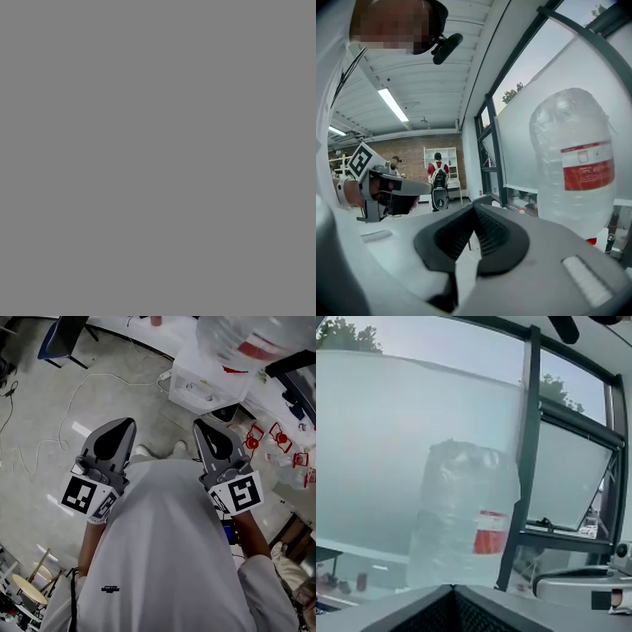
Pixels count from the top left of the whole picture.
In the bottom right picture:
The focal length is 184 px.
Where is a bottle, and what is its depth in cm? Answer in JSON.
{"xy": [464, 512], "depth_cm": 41.2}
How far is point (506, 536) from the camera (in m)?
0.460
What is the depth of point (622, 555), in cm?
17.3
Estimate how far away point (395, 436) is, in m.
1.002
